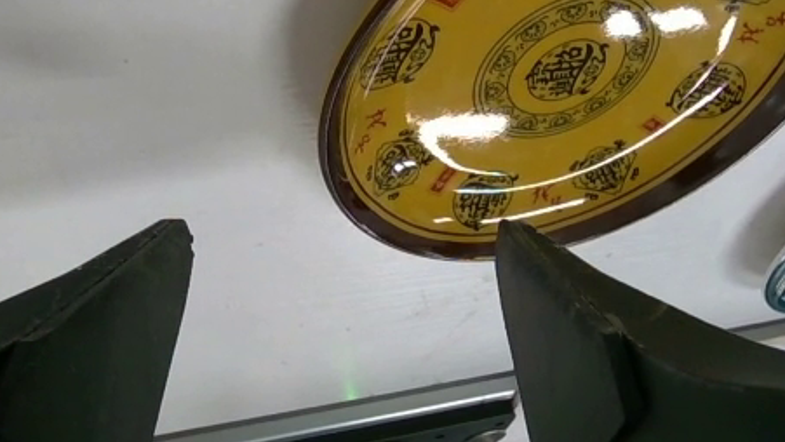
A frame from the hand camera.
Q1. How should I move, left or right, to get my gripper in line with the gold plate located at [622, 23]?
A1. Right, as far as I can tell.

Q2. If the hand keeps moving straight where it points, how far until the fingertips are level with the gold plate?
A2. 0.059 metres.

